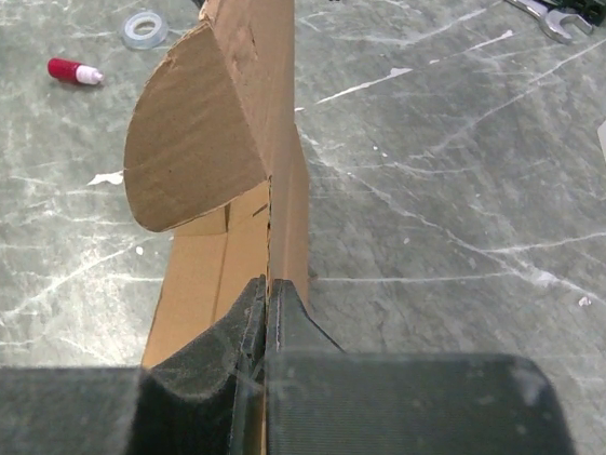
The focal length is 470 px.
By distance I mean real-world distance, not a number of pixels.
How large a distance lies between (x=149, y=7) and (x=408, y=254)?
397mm

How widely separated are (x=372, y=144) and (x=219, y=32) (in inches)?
13.22

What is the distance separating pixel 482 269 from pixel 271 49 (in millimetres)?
288

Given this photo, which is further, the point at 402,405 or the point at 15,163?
the point at 15,163

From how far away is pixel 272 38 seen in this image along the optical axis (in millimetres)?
155

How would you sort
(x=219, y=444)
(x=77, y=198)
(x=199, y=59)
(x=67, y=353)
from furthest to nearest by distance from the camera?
(x=77, y=198)
(x=67, y=353)
(x=199, y=59)
(x=219, y=444)

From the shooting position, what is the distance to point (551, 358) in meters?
0.347

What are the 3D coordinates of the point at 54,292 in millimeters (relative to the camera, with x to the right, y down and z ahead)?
(-210, 55, 387)

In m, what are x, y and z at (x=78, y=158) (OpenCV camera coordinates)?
(-0.215, -0.066, 0.442)

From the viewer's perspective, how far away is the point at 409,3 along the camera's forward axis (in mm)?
500

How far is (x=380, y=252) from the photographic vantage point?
387 mm

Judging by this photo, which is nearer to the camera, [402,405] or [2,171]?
[402,405]

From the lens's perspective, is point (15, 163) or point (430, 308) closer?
point (430, 308)

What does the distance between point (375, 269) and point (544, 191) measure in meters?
0.162

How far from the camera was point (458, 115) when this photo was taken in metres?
0.439

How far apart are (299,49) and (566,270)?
32.2 centimetres

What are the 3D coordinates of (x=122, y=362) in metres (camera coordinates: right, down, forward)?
(-0.141, 0.106, 0.361)

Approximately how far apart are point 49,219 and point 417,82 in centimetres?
36.8

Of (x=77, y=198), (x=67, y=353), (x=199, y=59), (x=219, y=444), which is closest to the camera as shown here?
(x=219, y=444)

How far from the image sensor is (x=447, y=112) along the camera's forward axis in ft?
1.444

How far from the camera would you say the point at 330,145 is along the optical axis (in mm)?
432

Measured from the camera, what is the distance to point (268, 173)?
0.129 m

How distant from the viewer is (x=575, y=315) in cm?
35.9
